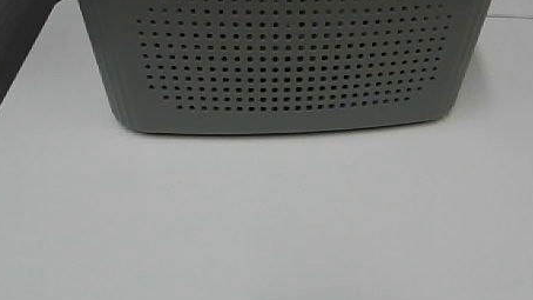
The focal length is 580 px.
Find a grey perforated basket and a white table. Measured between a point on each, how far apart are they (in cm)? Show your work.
Grey perforated basket: pixel (284, 64), depth: about 47.9 cm
White table: pixel (325, 264), depth: about 45.3 cm
Difference in the image plane: about 16.6 cm
Depth difference = 47.9 - 45.3 = 2.6 cm
Distance = sqrt(difference in the image plane^2 + depth difference^2) = sqrt(16.6^2 + 2.6^2) = 16.8 cm
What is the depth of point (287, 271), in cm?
44.6
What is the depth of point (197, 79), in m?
0.484
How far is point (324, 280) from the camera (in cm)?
44.3
